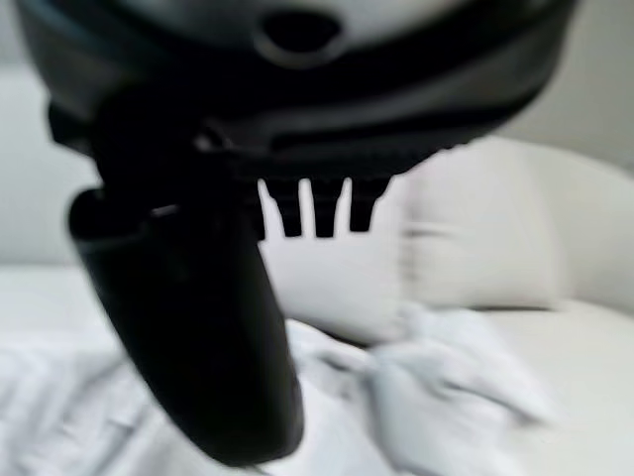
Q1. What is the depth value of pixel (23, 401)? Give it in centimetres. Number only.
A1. 21.8

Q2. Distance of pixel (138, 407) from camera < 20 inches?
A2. yep

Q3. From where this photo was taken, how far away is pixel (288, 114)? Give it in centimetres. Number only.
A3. 5.1

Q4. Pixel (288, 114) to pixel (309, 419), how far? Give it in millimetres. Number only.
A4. 272

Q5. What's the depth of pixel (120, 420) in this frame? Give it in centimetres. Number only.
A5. 24.4

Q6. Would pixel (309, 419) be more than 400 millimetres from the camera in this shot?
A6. nope

